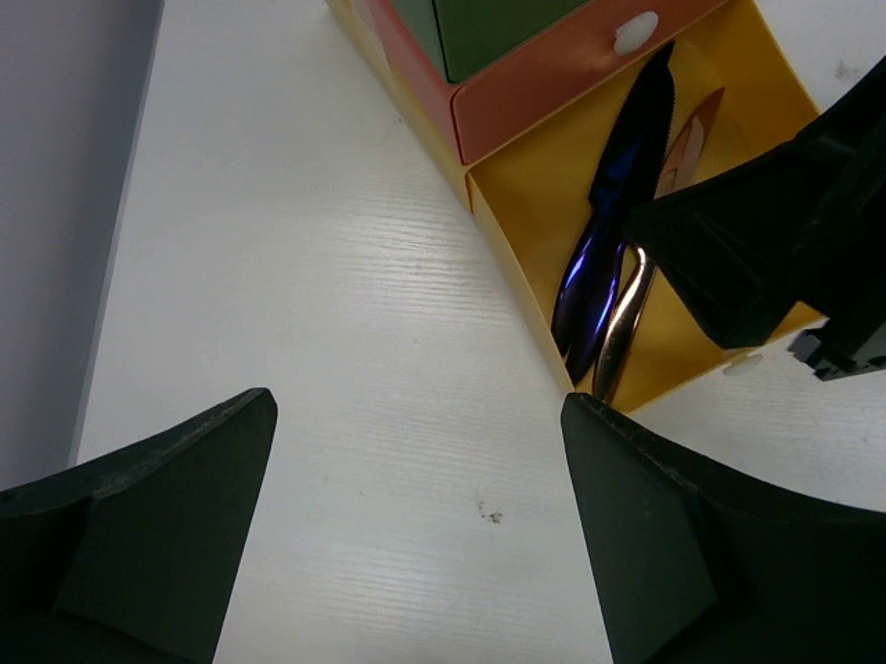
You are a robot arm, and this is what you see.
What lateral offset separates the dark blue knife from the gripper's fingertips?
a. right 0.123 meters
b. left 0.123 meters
a

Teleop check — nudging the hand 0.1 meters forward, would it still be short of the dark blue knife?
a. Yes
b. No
a

